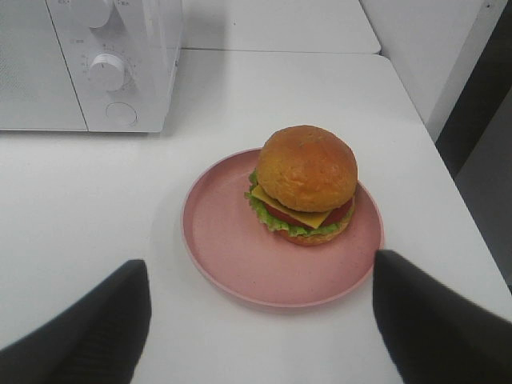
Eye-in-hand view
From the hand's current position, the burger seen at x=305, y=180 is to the right.
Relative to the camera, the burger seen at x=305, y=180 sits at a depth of 350 millimetres.
